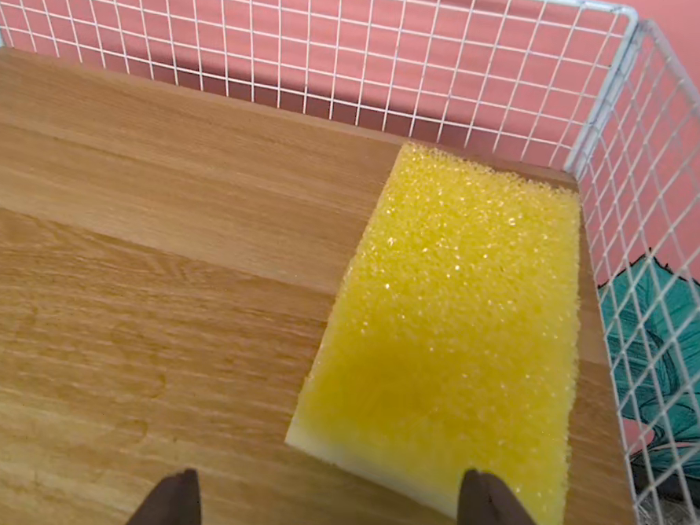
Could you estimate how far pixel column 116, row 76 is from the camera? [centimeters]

about 24.6 centimeters

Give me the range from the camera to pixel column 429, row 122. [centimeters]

about 38.7 centimeters

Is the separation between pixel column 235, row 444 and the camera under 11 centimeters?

no

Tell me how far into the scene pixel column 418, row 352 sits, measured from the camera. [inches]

about 5.8 inches

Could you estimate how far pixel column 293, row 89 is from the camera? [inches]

about 15.2 inches

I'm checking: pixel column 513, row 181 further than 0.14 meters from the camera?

yes

